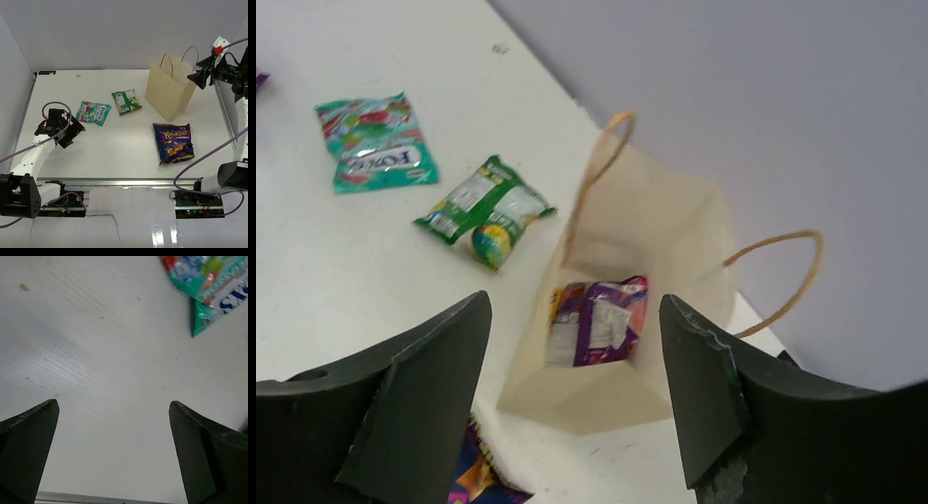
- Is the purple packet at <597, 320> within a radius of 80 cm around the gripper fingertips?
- yes
